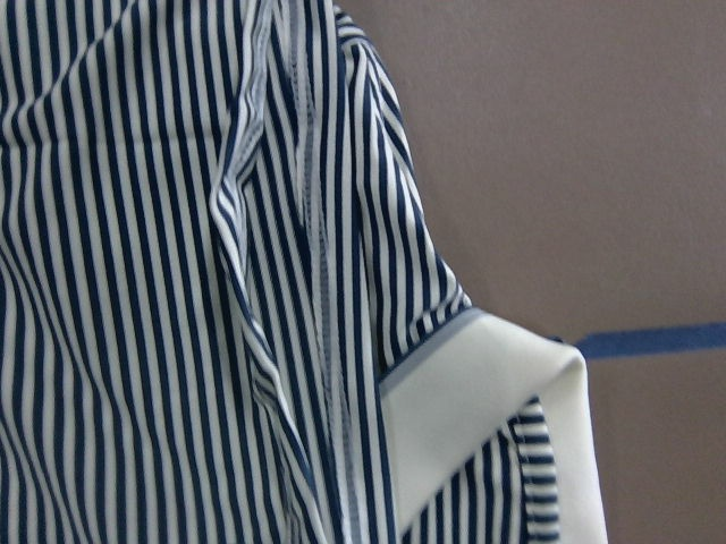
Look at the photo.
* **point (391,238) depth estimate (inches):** 7.4
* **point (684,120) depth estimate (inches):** 8.5
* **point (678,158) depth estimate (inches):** 8.4
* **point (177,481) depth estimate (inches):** 7.0
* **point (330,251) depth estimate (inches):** 7.4
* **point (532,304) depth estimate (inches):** 8.0
